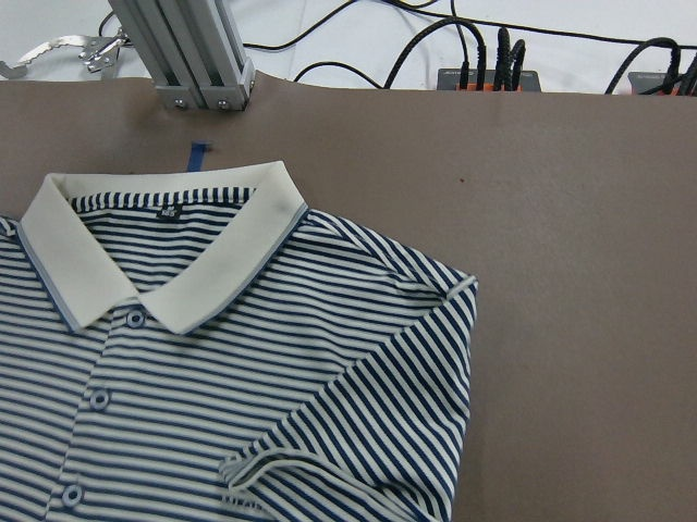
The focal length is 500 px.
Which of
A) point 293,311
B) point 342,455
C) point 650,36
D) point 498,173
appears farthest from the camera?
point 650,36

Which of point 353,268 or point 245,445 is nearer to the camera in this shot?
point 245,445

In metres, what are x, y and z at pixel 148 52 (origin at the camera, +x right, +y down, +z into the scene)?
(-0.133, -0.137, 0.332)

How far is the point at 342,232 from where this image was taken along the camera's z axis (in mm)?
314

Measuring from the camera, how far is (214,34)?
1.021 ft

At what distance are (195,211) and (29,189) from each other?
0.133 meters

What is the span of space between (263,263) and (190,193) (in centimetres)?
7.5

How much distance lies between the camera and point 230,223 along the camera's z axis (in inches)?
12.68

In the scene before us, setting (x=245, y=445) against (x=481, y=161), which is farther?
(x=481, y=161)

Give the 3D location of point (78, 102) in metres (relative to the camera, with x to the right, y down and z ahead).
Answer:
(-0.211, -0.122, 0.392)

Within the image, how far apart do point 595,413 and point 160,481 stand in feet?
0.756

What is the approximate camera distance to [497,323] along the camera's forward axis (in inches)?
11.38

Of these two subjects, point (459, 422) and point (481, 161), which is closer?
point (459, 422)

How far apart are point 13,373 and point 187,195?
14.8 centimetres

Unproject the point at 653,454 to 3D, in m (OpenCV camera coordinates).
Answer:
(0.153, 0.098, 0.252)

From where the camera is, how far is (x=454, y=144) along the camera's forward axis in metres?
0.346

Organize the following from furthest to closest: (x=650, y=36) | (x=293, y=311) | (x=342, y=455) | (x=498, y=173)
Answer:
(x=650, y=36) > (x=498, y=173) > (x=293, y=311) > (x=342, y=455)

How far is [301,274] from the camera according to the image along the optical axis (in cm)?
30.9

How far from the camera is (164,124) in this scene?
37.3 centimetres

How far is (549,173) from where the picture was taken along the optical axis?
0.329m

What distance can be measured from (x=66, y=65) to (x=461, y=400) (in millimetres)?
553

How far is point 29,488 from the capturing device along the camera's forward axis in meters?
0.267

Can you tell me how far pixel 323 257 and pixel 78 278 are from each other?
6.05 inches
